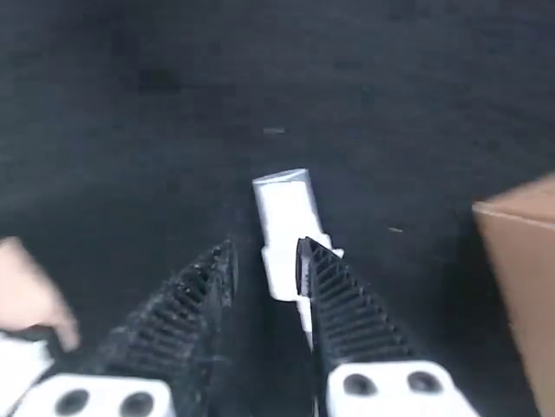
depth of the point at (110, 182) = 5.8 in
measured depth of the point at (195, 94) = 5.6 in
spatial distance the point at (404, 25) to the point at (139, 243) = 4.9 in
